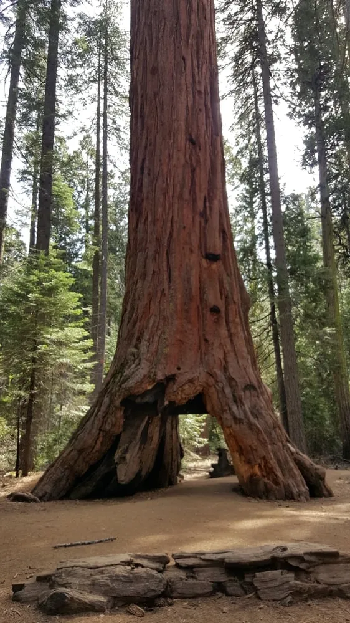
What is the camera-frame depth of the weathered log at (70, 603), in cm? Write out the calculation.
Opposite edges: (38, 602), (111, 602)
True size across the line of sight ≈ 38.8 cm
Size in the image = 111 - 38 = 73 px
Focal length ≈ 430 px
Distance = focal length × true size / size in the image = 430 × 38.8 / 73 = 228.5 cm
